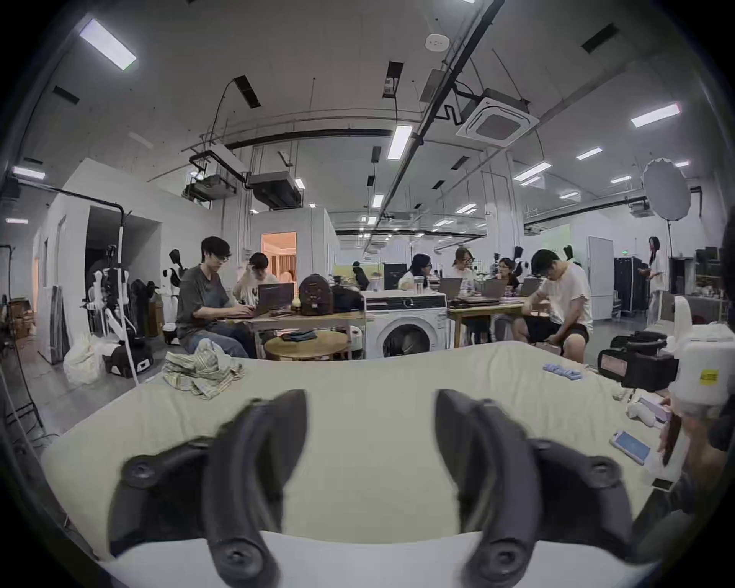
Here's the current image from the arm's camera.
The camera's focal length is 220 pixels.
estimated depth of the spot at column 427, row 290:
1.58 m
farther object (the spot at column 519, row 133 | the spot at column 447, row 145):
The spot at column 447, row 145
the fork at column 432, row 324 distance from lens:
Can't see any fork
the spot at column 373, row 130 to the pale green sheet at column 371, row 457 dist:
4.36 m
